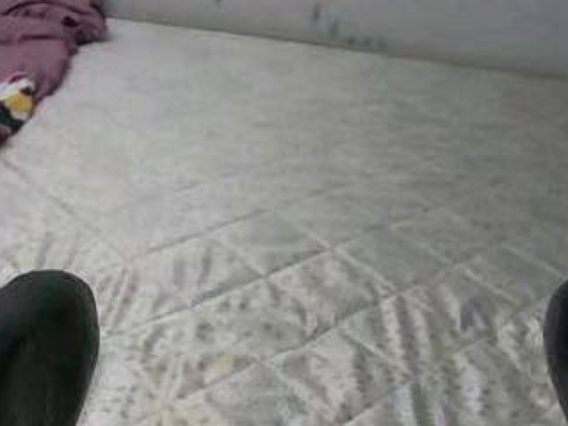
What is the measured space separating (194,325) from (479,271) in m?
0.330

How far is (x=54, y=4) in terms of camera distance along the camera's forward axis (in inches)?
47.03

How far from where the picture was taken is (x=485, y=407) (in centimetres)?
61.7

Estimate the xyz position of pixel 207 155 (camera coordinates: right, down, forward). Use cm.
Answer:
(-10.0, -7.2, 94.9)

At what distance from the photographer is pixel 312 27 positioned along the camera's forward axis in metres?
1.400

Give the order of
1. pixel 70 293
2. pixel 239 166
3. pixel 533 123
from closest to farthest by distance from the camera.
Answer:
pixel 70 293
pixel 239 166
pixel 533 123

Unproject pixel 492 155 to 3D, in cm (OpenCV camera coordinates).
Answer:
(30.1, -8.1, 106.3)

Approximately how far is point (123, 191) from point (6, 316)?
2.585 ft

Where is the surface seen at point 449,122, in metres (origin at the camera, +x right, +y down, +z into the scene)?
(0.257, -0.140, 1.147)

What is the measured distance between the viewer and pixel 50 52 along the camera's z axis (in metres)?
1.107

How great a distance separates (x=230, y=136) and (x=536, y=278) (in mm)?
444

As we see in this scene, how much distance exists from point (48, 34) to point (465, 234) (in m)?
0.714

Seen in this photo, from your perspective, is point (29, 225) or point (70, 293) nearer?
point (70, 293)

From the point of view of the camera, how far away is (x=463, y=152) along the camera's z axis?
106.1 cm

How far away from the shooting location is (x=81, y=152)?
3.010ft

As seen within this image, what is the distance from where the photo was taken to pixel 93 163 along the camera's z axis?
89.5 centimetres

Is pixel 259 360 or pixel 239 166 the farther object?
pixel 239 166

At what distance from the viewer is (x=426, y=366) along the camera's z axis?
654 mm

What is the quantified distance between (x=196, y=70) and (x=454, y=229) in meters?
0.535

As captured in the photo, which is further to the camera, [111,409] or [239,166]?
[239,166]

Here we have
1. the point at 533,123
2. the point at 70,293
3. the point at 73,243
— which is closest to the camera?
the point at 70,293

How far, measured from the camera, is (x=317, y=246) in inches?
31.48

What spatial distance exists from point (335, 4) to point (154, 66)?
390mm
